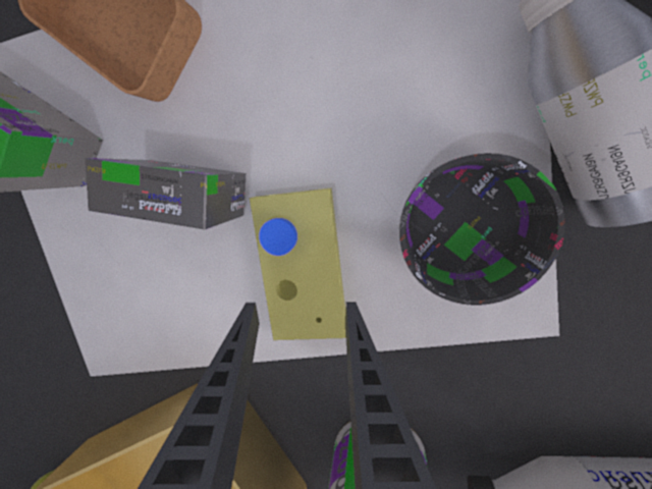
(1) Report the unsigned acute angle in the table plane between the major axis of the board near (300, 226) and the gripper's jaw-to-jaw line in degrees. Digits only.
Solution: 83
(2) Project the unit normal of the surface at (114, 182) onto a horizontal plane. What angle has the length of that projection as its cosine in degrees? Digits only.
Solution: 90
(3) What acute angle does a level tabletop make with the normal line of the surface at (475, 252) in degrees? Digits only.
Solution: 90
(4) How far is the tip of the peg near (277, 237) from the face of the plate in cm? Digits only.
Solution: 0.7
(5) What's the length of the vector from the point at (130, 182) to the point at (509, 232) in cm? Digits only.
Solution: 21.3
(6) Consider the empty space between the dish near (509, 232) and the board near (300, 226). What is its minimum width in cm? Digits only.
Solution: 4.0
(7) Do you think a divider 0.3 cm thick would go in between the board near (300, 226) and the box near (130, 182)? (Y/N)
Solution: Y
